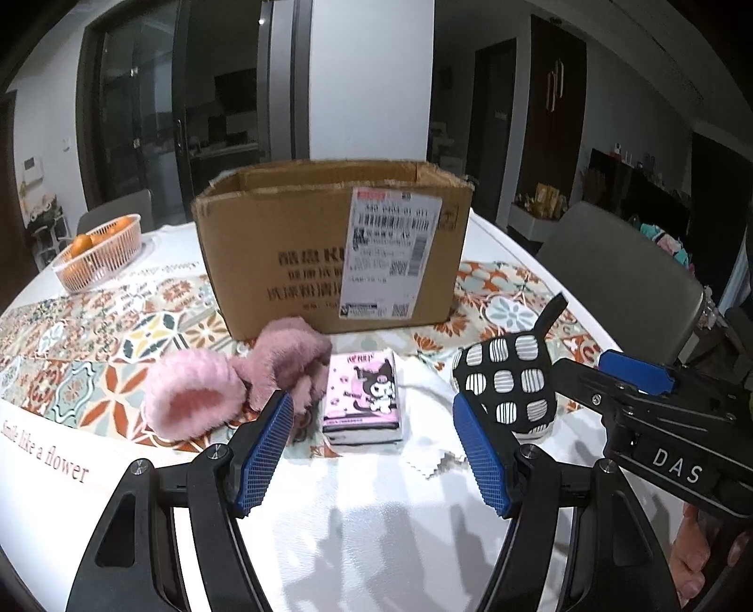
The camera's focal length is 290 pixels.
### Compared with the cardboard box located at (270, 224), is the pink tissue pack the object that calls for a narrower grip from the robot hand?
Yes.

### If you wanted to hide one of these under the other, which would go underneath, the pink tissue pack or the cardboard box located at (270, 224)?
The pink tissue pack.

